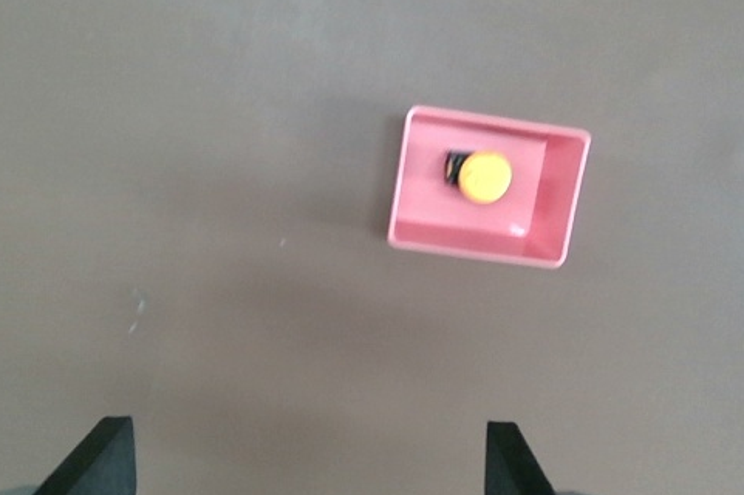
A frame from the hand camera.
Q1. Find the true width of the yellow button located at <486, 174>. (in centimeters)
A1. 4.0 cm

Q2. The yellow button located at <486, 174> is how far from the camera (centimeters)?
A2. 46.0 cm

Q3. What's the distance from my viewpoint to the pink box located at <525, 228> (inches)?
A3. 21.3 in

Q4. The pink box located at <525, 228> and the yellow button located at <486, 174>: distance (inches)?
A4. 4.1 in

